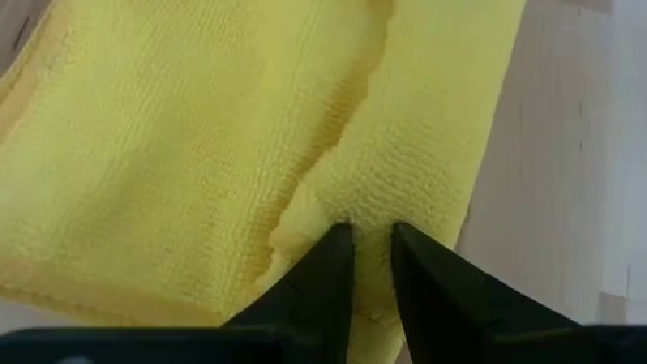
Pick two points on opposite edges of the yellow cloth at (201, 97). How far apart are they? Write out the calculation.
Actual size ≈ 12.9 cm
Endpoints: (25, 48), (475, 174)
Size in pixels = √((475 - 25)² + (174 - 48)²) = 467 px
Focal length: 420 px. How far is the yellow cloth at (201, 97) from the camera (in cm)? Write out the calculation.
Distance = focal length × actual size / size in pixels = 420 × 12.9 / 467 = 11.6 cm
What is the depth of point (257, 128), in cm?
11.7
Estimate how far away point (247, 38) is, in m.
0.125
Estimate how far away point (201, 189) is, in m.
0.113
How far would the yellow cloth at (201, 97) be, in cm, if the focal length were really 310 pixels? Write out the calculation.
Distance = focal length × actual size / size in pixels = 310 × 12.9 / 467 = 8.6 cm
